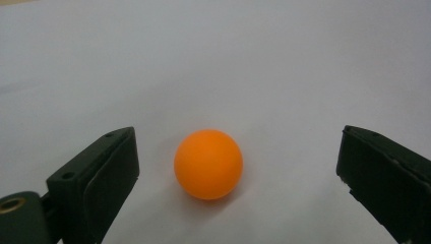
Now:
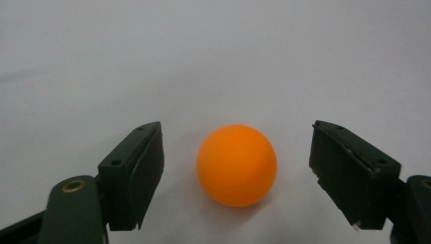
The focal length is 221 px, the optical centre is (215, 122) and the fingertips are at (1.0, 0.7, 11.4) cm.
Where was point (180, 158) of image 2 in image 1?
[160, 161]
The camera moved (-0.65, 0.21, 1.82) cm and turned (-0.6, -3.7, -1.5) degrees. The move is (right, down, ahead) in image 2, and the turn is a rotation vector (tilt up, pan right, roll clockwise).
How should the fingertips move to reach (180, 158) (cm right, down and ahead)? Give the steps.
Match in image 1: (160, 161)
Lens distortion: small
Without the rotation = (160, 161) rotated by (0.6, 3.7, 1.5) degrees = (174, 157)
Shift in x = 174 - 180 = -6 px, too small to triangulate
Depth by eye ≈ 13.2 cm
Right of the camera = (x - centre x) · depth / focal length = (180 - 215) · 13.2 / 221 = -2.1 cm
Down from the camera = (y - centre y) · depth / focal length = (158 - 122) · 13.2 / 221 = 2.2 cm
From the fingertips = (right, down, depth) - fingertips = (-2.1, 2.2, 13.2) - (1.0, 0.7, 11.4) = (-3.1, 1.5, 1.8) cm
Is that point where the fingertips would close? no
